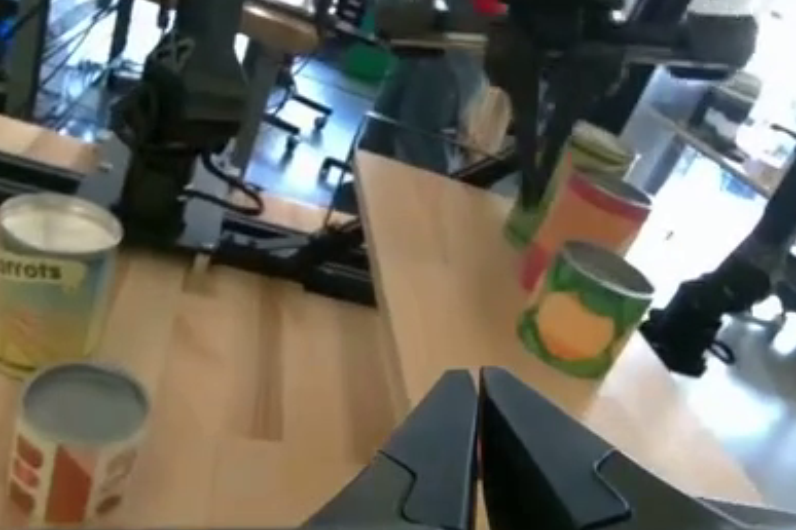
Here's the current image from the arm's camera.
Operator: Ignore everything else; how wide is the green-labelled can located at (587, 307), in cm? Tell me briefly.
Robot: 5.8 centimetres, roughly.
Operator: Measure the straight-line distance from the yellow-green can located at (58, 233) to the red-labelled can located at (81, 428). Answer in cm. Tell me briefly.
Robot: It comes to 12.5 centimetres.
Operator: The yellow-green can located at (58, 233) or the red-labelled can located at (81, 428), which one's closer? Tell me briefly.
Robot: The red-labelled can is closest.
